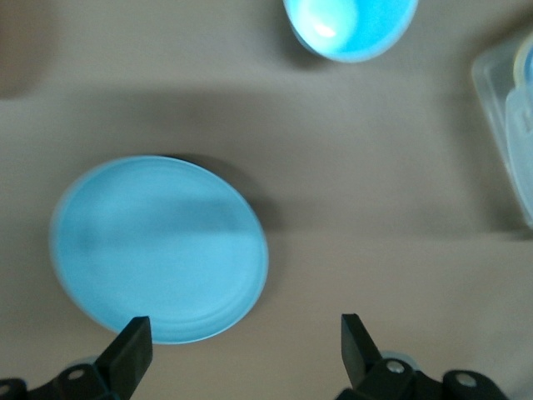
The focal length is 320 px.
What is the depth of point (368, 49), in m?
0.213
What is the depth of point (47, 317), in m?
0.355
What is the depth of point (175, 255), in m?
0.329
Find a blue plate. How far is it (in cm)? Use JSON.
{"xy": [159, 251], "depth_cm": 32.7}
